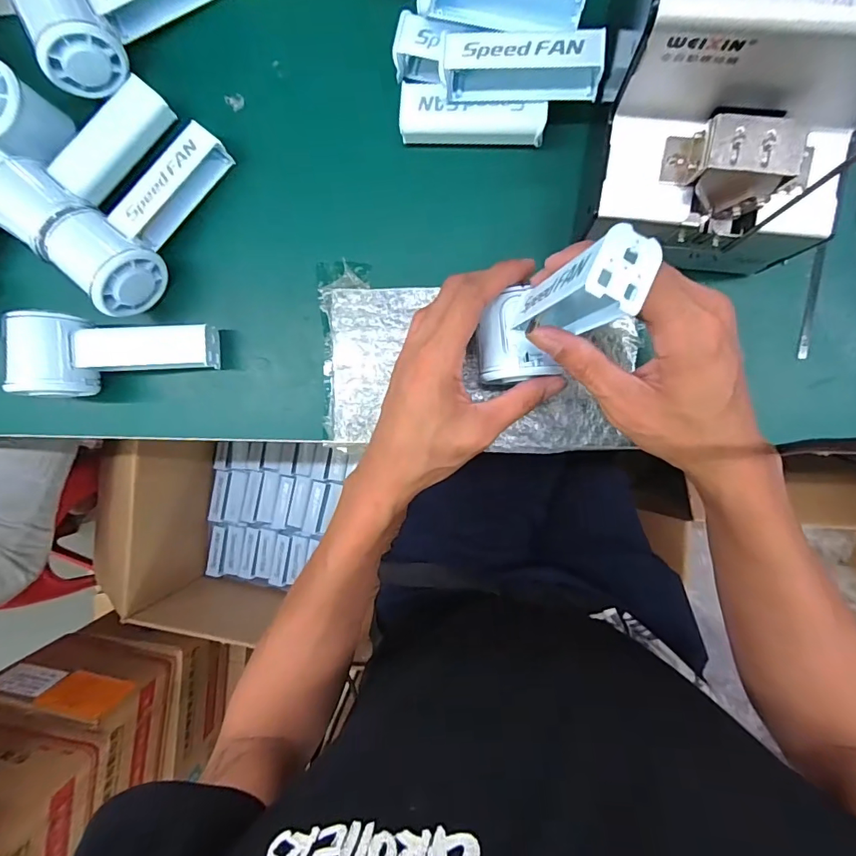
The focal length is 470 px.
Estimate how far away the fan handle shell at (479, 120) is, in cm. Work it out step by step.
Opposite edges: (399, 113), (547, 120)
True span ≈ 10.4 cm
Apparent span = √((547 − 399)² + (120 − 113)²) = 148 px
Distance from the camera = focal length × true span ÷ apparent span = 470 × 10.4 ÷ 148 = 33.0 cm
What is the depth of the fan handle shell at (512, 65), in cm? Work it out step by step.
Opposite edges: (440, 67), (604, 65)
True span ≈ 10.6 cm
Apparent span = √((604 − 440)² + (67 − 65)²) = 164 px
Distance from the camera = focal length × true span ÷ apparent span = 470 × 10.6 ÷ 164 = 30.4 cm
